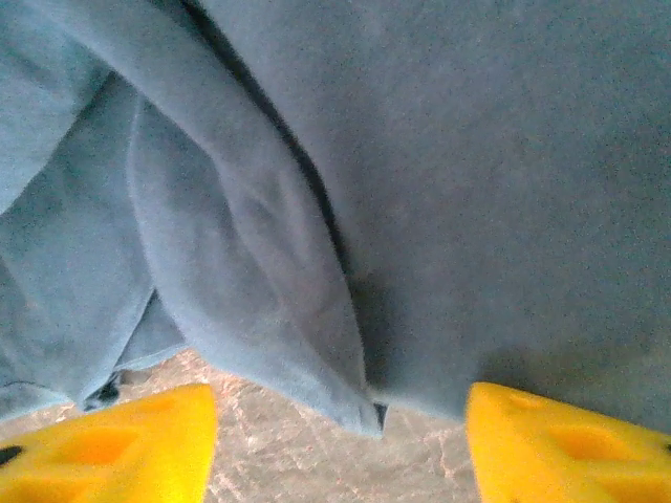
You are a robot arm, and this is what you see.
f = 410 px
measured depth of the spot at x=241, y=486: 7.3 inches
lens-to-spot at x=112, y=372 distance: 6.9 inches
greater camera distance (the spot at x=134, y=332, the spot at x=496, y=474): the spot at x=134, y=332
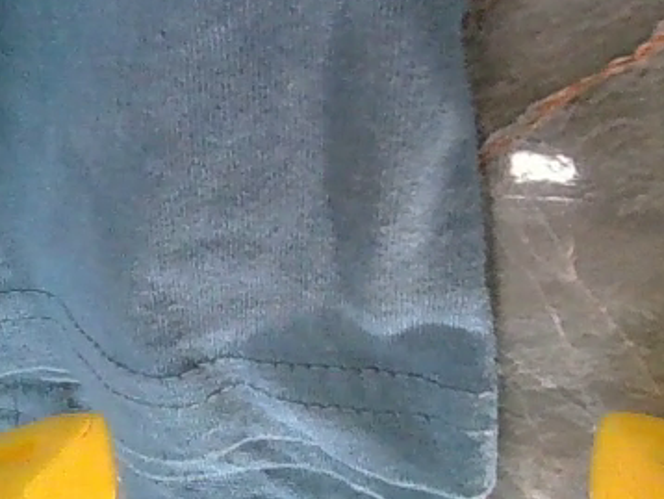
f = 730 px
measured depth of the spot at x=490, y=212: 3.6 inches
lens-to-spot at x=579, y=494 distance: 4.4 inches
greater camera distance (the spot at x=650, y=125, the spot at x=28, y=12): the spot at x=28, y=12
